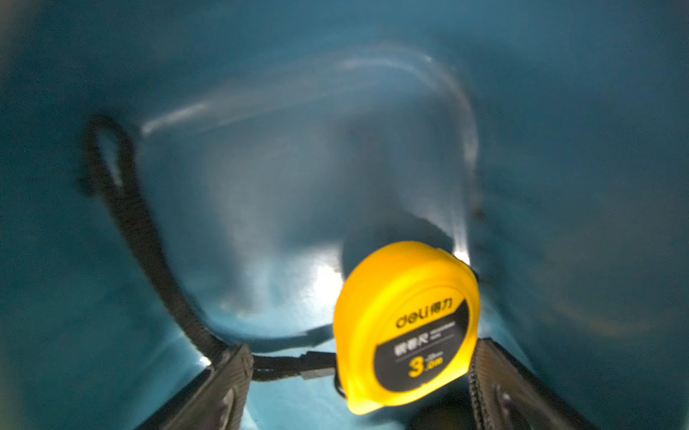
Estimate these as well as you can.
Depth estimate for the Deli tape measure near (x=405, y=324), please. 8.3 cm
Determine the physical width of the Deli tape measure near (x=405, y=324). 5.5 cm
